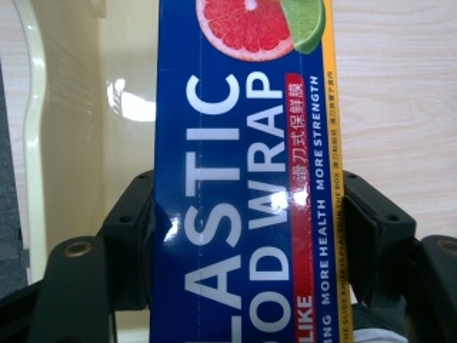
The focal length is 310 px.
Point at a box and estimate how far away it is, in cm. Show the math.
Pixel: (250, 282)
Edges: (156, 171), (340, 171)
Span in pixels = 340 - 156 = 184 px
Real span ≈ 5.1 cm
Distance from the camera = focal length · real span / span in pixels = 310 · 5.1 / 184 = 8.6 cm
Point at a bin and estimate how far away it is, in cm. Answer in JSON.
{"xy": [90, 37], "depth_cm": 30.8}
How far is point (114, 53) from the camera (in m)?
0.336
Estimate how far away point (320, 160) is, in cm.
8.7
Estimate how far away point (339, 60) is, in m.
0.381
